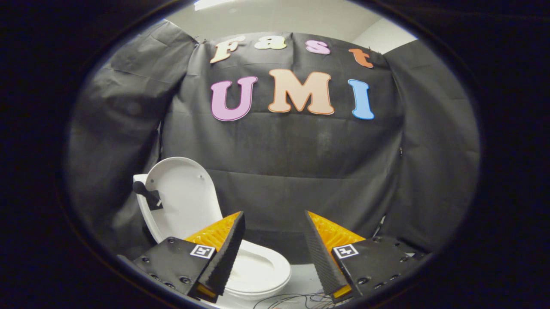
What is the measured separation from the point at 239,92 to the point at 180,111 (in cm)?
40.2

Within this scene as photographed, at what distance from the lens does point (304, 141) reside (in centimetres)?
70.7

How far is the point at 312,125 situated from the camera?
0.693m

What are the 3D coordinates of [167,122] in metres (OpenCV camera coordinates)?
(-0.687, -0.271, 0.655)

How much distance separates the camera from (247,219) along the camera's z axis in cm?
75.4

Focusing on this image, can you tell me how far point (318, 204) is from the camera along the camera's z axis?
733 mm

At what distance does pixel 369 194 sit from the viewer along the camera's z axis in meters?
0.705

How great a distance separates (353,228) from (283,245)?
47.2cm

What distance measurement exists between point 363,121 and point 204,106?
94.0 cm

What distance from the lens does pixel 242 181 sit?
2.449ft

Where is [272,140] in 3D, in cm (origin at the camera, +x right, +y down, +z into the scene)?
(-2.3, -11.3, 71.7)

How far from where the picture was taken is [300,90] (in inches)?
25.79

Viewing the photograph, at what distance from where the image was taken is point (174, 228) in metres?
0.360

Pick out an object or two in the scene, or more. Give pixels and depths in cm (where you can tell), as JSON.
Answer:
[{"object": "black cloth wall", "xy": [300, 162], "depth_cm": 72.4}, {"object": "pale floor", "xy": [302, 279]}, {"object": "lid", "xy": [182, 195], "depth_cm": 44.4}, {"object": "seat", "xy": [258, 268]}, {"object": "tank", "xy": [138, 179]}]

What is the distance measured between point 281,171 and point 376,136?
0.617 metres
